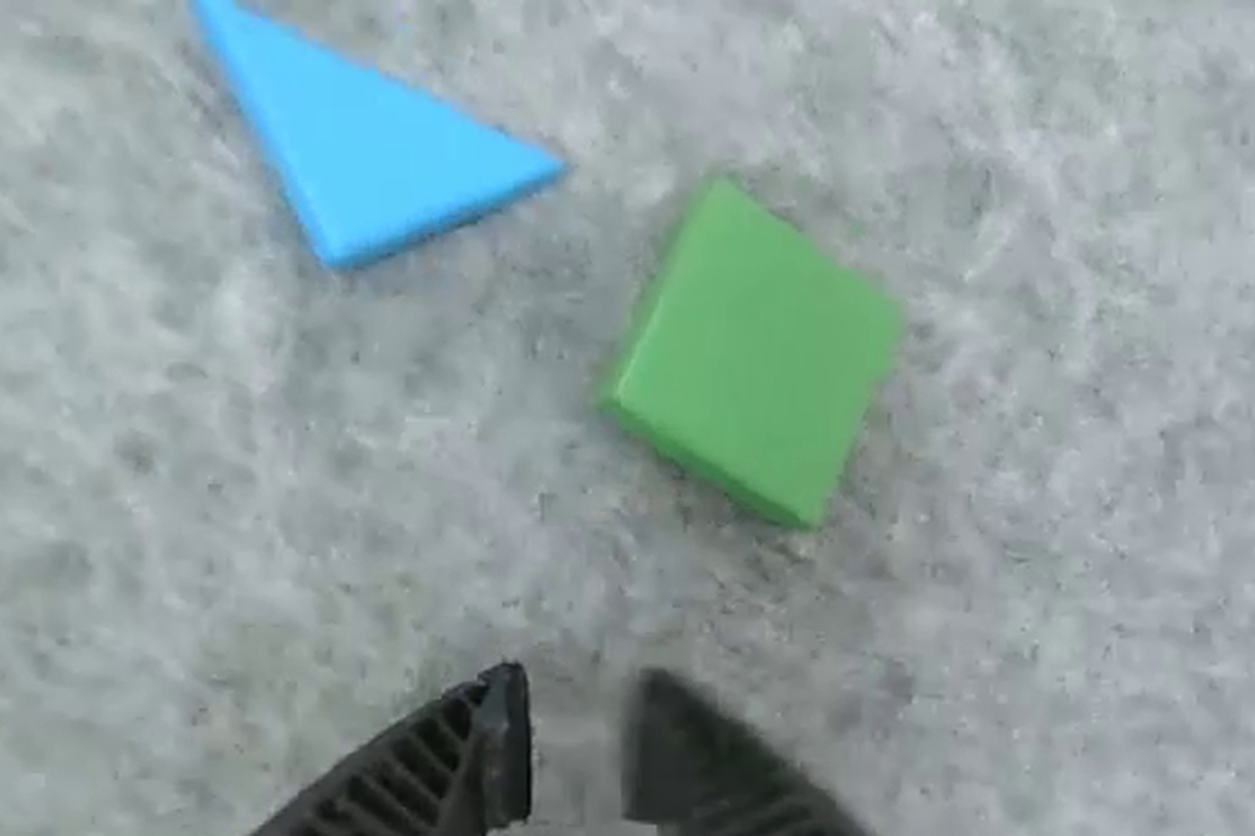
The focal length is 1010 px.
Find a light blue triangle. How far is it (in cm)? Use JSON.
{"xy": [373, 149], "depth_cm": 12.5}
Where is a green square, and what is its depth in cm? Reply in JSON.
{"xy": [751, 350], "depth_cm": 14.0}
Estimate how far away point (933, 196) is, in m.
0.162
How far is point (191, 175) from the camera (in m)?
0.126
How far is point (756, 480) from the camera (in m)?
0.140
